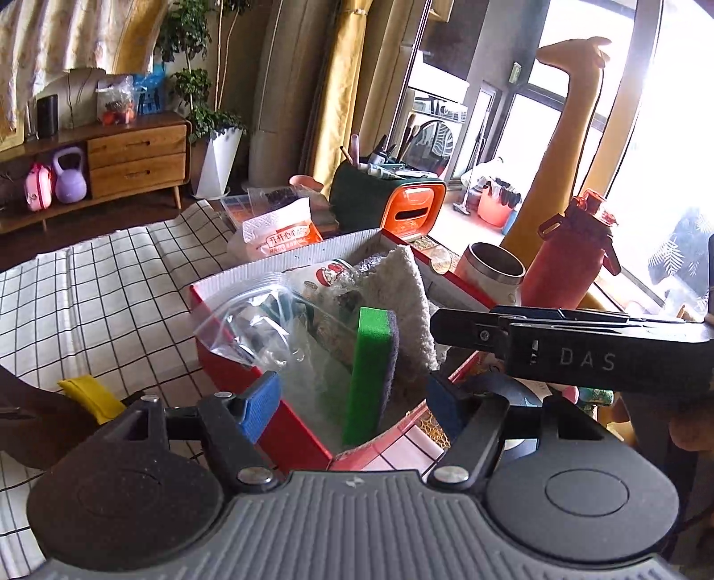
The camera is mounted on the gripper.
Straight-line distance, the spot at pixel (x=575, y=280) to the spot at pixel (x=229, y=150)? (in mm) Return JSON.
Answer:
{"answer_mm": 1683}
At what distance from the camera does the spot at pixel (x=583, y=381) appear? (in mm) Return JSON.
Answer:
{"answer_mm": 94}
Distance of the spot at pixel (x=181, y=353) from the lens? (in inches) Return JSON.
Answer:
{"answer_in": 13.5}
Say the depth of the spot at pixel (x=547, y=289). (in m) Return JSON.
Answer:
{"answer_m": 0.428}
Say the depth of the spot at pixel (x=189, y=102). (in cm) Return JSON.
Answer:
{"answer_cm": 133.0}
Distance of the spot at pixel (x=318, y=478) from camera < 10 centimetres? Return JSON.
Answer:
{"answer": true}
